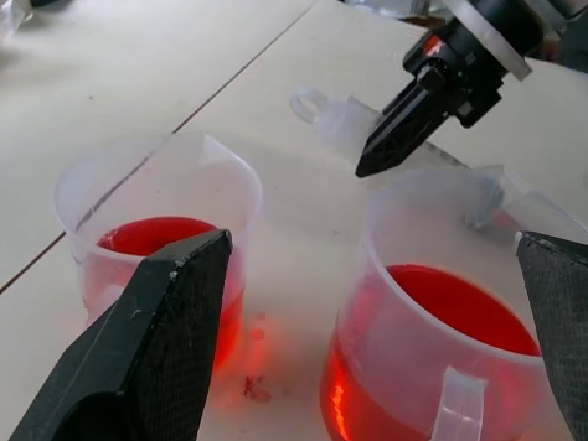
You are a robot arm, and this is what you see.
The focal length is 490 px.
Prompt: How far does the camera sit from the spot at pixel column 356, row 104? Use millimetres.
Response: approximately 309 millimetres

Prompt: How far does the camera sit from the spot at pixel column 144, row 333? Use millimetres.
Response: approximately 64 millimetres

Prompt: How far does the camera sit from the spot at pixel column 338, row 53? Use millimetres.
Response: approximately 520 millimetres

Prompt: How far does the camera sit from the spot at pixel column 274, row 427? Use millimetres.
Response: approximately 209 millimetres

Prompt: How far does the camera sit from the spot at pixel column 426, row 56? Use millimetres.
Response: approximately 270 millimetres

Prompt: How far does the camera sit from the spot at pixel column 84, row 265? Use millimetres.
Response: approximately 184 millimetres

